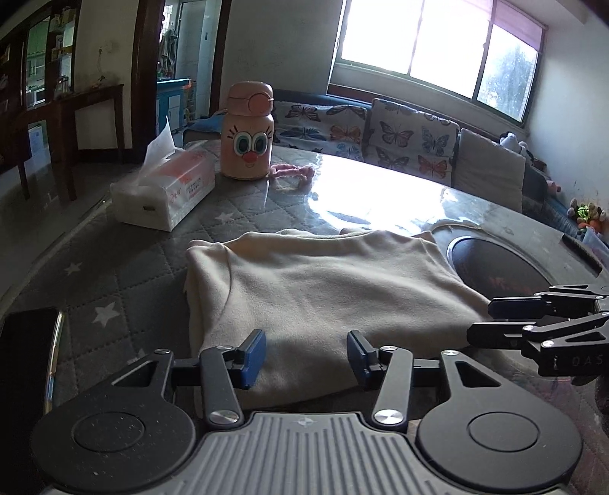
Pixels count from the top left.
Q1. For the log: distance between pixel (491,331) and the tissue box at (164,190)? Use inches.
A1. 12.3 inches.

Q2. depth of the garment at (328,289)
Use inches.
A2. 8.8 inches.

Q3. How far off is pixel (80,157) from whoever took this picture? Use inches.
A3. 81.2 inches.

Q4. Where in the image can you see the lidded pink bottle?
A4. (249,134)

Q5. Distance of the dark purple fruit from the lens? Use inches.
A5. I can't answer that: there isn't a dark purple fruit in the photo.

Q6. Find the quilted table. Give the pixel, then the depth in inches.
A6. (125,275), 9.0 inches

